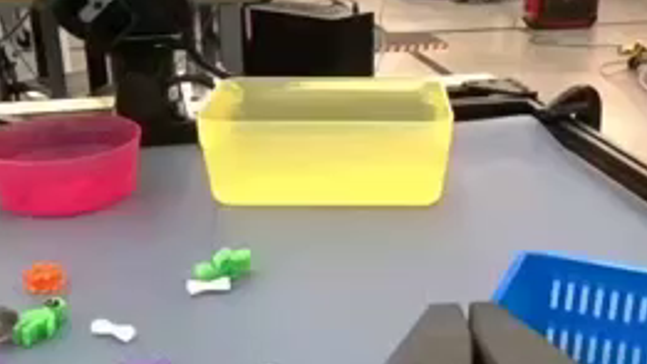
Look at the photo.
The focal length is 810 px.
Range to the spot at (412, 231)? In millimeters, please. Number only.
547
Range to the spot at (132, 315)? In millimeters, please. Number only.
454
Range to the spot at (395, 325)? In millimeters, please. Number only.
432
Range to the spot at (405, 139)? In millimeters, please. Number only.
568
